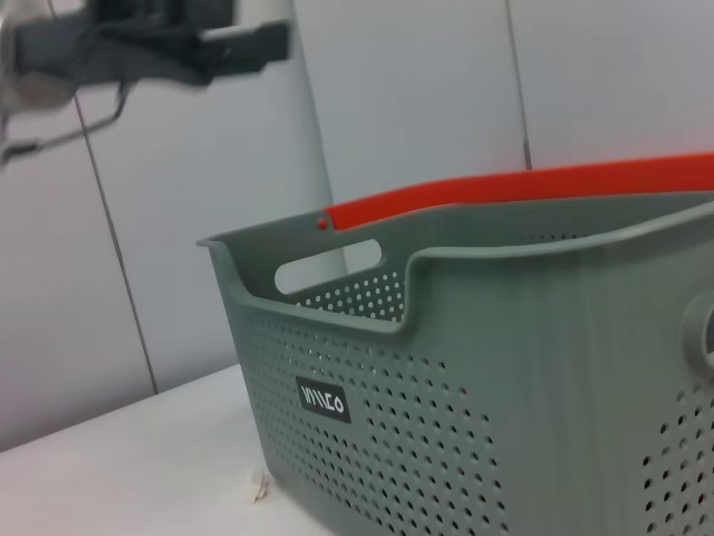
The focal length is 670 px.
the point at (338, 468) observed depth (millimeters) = 397
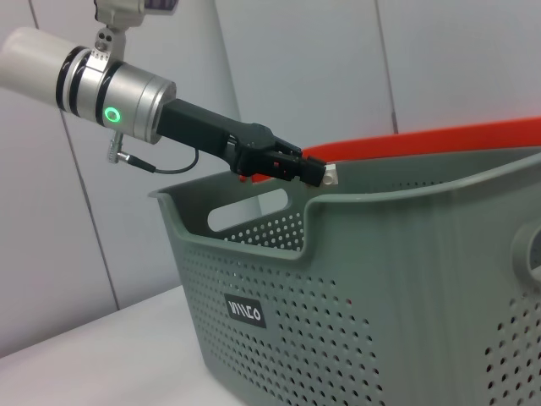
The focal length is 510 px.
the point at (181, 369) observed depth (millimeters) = 554
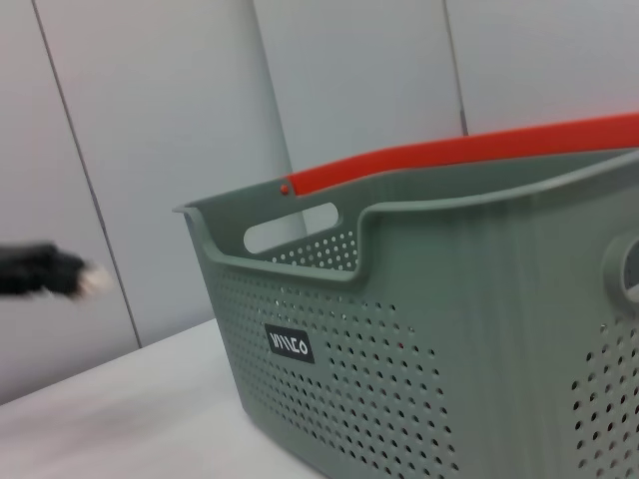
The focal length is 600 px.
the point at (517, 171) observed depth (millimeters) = 501
